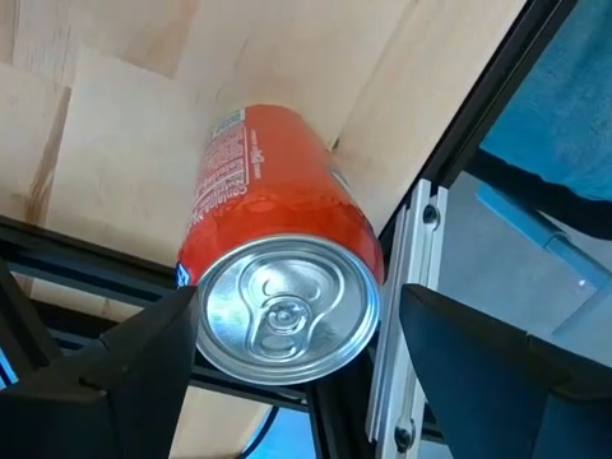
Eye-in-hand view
Check the wrist cam and decide if the hand goes up or down to aim at the orange can at (276,191).
=> up
Tell me the along-axis distance from the gripper's tips to the orange can at (276,191).
=> approx. 15 mm
What is the lateral distance, with direction, from the gripper tips to the orange can at (276,191)?
=> left 7 mm
